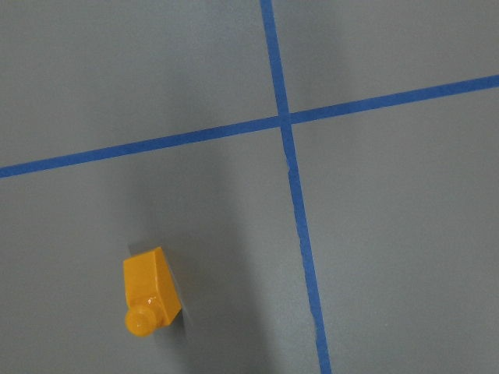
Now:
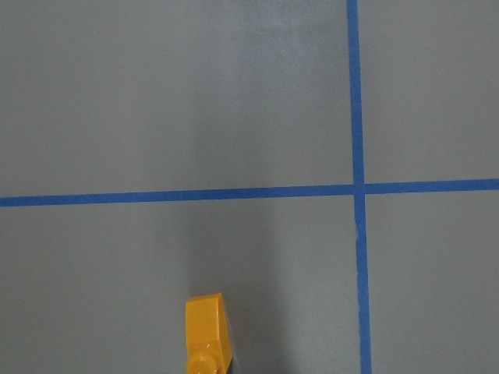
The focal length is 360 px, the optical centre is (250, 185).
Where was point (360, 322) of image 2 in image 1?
[303, 254]
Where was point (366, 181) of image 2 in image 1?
[290, 111]
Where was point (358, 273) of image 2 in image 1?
[294, 206]
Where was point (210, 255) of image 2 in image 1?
[144, 210]
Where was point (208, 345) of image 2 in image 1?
[150, 298]
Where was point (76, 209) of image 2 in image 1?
out of view
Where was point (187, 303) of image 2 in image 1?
[125, 260]
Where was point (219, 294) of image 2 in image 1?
[158, 247]
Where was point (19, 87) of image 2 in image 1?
out of view
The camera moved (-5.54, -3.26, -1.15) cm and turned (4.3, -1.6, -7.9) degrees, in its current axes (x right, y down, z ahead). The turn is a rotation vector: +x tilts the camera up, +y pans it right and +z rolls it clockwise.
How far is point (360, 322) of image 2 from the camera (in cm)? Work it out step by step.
Match in image 1: (303, 254)
Lens distortion: small
Corrected for the turn = (303, 254) rotated by (-4.3, 1.6, 7.9) degrees = (302, 290)
Disparity in x = 302 - 360 = -58 px
Pixels from centre = 302 - 250 = 52 px
Depth = (focal length * move right - pixels from centre * move ahead) / disparity = (360 * (-5.54) - 52 * (-1.15)) / (-58) = (-1994.4 - (-59.8)) / (-58) = -1934.6 / (-58) = 33.4 cm
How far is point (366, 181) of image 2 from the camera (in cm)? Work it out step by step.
Match in image 1: (290, 111)
Lens distortion: small
Corrected for the turn = (290, 111) rotated by (-4.3, 1.6, 7.9) degrees = (308, 145)
Disparity in x = 308 - 366 = -58 px
Pixels from centre = 308 - 250 = 58 px
Depth = (focal length * move right - pixels from centre * move ahead) / disparity = (360 * (-5.54) - 58 * (-1.15)) / (-58) = (-1994.4 - (-66.7)) / (-58) = -1927.7 / (-58) = 33.2 cm
